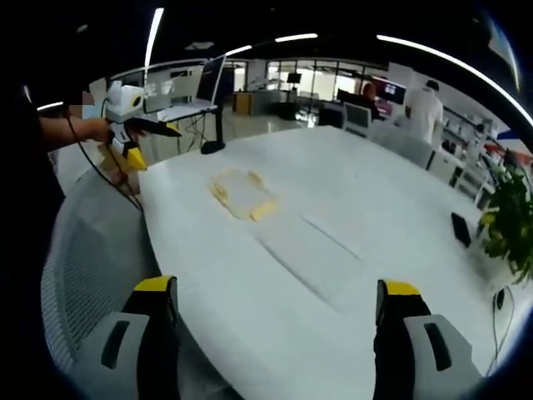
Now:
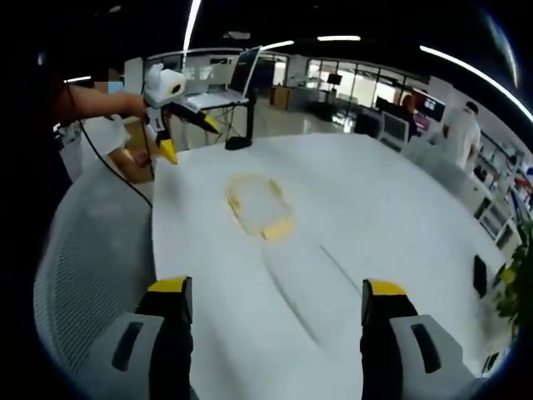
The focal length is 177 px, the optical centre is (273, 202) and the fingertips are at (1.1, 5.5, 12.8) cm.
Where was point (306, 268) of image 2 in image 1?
[298, 240]
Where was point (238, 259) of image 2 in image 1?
[234, 240]
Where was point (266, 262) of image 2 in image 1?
[260, 239]
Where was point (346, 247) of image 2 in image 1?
[331, 219]
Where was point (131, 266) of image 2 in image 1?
[131, 262]
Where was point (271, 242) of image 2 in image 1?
[261, 222]
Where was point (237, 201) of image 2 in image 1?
[224, 192]
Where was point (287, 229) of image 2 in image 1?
[274, 210]
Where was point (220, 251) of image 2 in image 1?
[215, 236]
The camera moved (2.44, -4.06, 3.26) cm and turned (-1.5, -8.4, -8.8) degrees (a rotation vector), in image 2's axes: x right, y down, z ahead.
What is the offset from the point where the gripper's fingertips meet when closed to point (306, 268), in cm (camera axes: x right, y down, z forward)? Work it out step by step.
Same point in image 1: (298, 240)
Lens distortion: too large to triangulate
Depth: about 26.9 cm
Right of the camera: about 5.4 cm
Down from the camera: about 10.7 cm
Offset = (right, down, depth) - fingertips = (5.4, 10.7, 26.9) - (1.1, 5.5, 12.8) = (4.3, 5.2, 14.1) cm
Between the fingers? no
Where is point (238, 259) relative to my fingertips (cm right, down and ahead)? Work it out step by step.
Same point in image 1: (234, 240)
Lens distortion: small
Corrected for the turn = (234, 240) rotated by (1.5, 8.4, 8.8) degrees = (256, 230)
Shift in y = 230 - 259 = -29 px
Pixels from centre = 230 - 202 = 28 px
Depth = (focal length * move down - pixels from centre * move ahead) / shift = (177 * (-4.06) - 28 * 3.26) / (-29) = (-718.62 - 91.28) / (-29) = -809.9 / (-29) = 27.9 cm
Right of the camera: about -5.9 cm
Down from the camera: about 9.4 cm
Offset = (right, down, depth) - fingertips = (-5.9, 9.4, 27.9) - (1.1, 5.5, 12.8) = (-7.0, 3.9, 15.1) cm
Between the fingers? no
